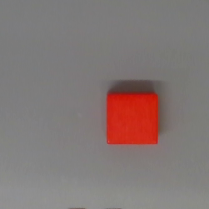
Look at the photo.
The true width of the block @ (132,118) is 4.4 cm.
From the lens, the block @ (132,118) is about 43.8 cm away.
